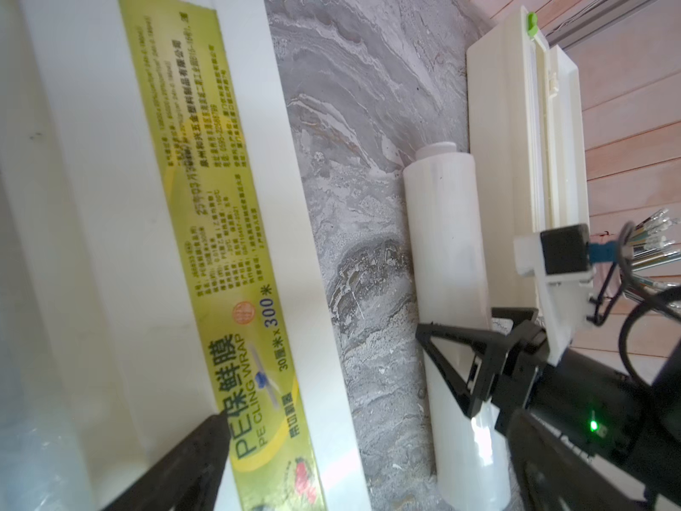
Along the gripper's pointing direction, how far is the fingertip plane from the plastic wrap roll?
1) 19.9 cm
2) 40.5 cm
1
How much approach distance remains between the fingertips and the yellow-green label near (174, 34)?
1) 2.9 cm
2) 5.6 cm
2
Please report the up or down distance, in the wrist camera image, between the gripper's pointing line and the yellow-green label.
1) 10.8 cm down
2) 10.8 cm up
2
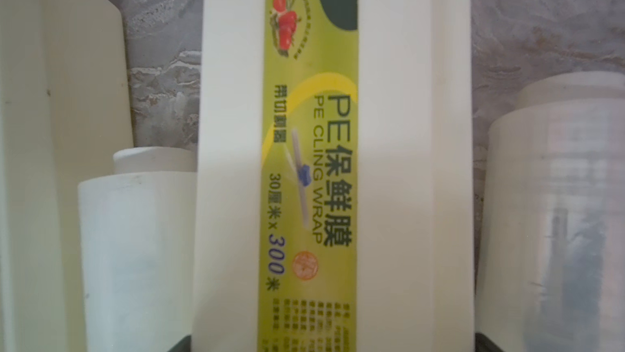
Along the gripper's pointing direction, how far is the fingertip plane from the long translucent-white plastic wrap roll near (575, 168)?
1) 6.0 cm
2) 2.8 cm
3) 8.7 cm
4) 4.1 cm
4
Please report the up or down distance, in the wrist camera image, between the gripper's pointing line and the long translucent-white plastic wrap roll near (575, 168).
1) 4.7 cm up
2) 4.7 cm down
1
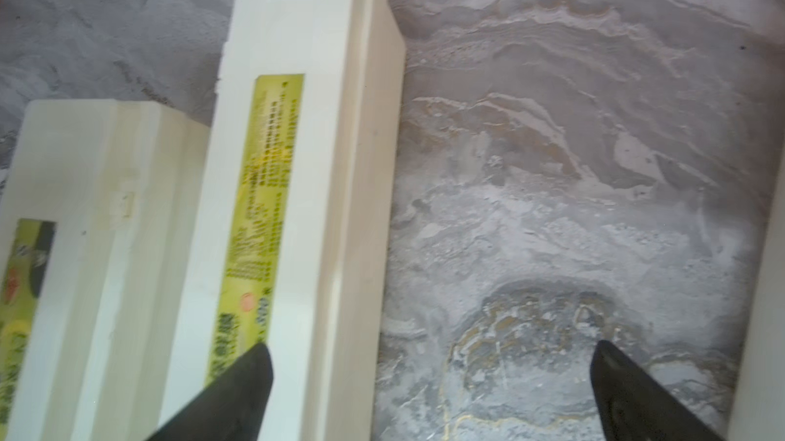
Along the gripper's pointing direction, how far is the fingertip plane from the yellow-green label near (243, 320)?
1) 4.6 cm
2) 6.6 cm
1
